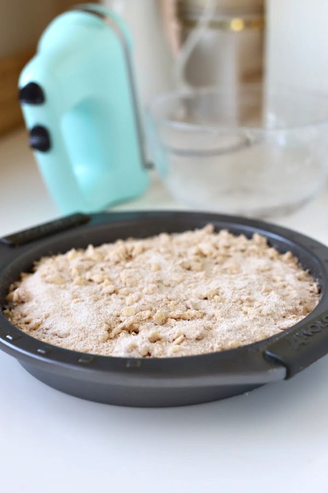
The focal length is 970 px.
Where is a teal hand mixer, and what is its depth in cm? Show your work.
Pixel: (86, 110)
Opposite edges: (76, 7), (94, 209)
Apparent size = sqrt((94 - 76)**2 + (209 - 7)**2) = 203 px
Real size ~ 18.5 cm
Depth = focal length * real size / apparent size = 970 * 18.5 / 203 = 88.4 cm
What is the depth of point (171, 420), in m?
0.623
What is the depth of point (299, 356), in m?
0.598
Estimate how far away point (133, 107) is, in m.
0.927
